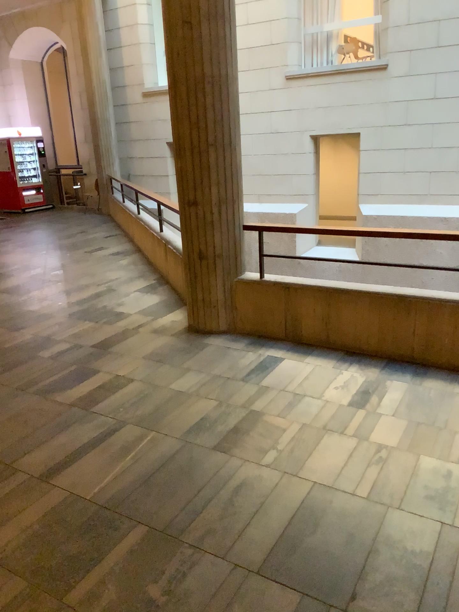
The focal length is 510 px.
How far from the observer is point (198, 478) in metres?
2.50

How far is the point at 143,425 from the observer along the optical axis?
299 centimetres

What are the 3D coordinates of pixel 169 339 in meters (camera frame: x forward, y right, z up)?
(4.23, -0.49, -0.34)

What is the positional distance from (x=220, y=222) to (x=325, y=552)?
2.67 m

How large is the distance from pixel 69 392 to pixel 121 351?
69 centimetres

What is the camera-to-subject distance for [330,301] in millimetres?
3848

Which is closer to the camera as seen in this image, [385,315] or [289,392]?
[289,392]

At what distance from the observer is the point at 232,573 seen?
6.35 ft

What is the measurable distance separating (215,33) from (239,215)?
1.34m

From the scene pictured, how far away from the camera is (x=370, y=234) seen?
357 centimetres

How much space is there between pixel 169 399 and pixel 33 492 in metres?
1.05

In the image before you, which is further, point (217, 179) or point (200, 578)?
point (217, 179)

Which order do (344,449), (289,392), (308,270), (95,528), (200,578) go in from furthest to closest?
(308,270)
(289,392)
(344,449)
(95,528)
(200,578)

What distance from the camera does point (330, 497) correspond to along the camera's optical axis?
2.31 metres

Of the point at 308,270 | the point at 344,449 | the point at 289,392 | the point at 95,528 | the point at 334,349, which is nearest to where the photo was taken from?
the point at 95,528

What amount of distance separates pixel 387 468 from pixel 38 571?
162 cm

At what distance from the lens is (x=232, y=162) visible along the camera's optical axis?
13.2 ft

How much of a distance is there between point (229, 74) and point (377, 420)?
8.86 feet

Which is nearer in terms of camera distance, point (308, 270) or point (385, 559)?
point (385, 559)

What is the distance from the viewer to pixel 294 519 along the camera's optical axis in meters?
2.20

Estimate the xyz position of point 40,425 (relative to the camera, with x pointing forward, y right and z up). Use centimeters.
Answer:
(303, -112, -75)

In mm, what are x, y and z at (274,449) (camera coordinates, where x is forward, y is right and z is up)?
(2697, 247, -799)

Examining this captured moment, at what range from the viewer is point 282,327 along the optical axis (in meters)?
4.09
